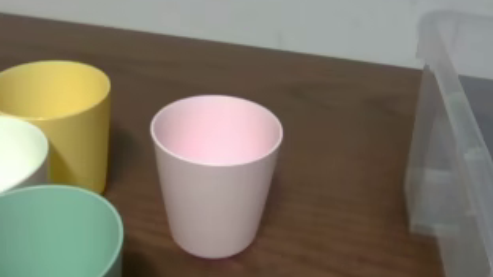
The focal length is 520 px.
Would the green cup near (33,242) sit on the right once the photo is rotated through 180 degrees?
Yes.
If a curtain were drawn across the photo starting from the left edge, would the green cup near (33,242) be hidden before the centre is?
Yes.
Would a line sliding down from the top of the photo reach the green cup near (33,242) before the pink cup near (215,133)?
No.
